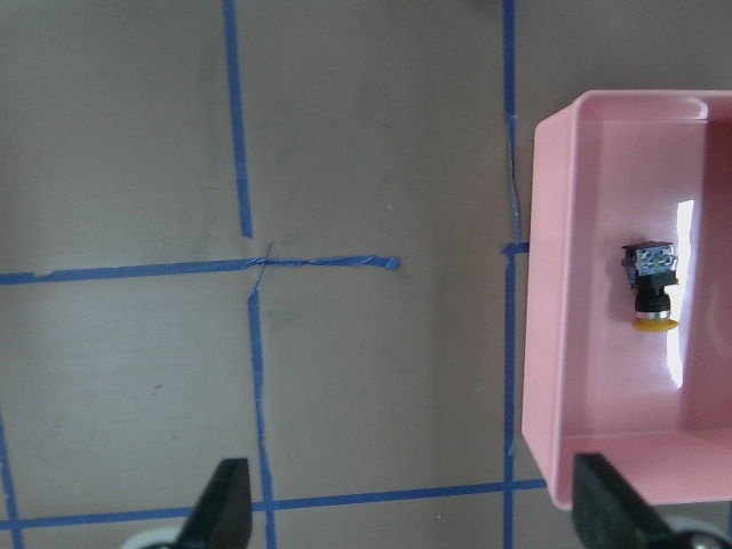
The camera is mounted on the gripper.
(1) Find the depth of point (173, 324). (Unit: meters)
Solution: 0.48
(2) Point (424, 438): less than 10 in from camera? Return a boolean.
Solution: false
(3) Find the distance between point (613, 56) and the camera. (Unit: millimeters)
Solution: 457
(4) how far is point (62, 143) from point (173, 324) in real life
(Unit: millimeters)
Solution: 178
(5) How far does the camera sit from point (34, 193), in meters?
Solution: 0.45
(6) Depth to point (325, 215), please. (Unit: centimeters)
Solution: 47
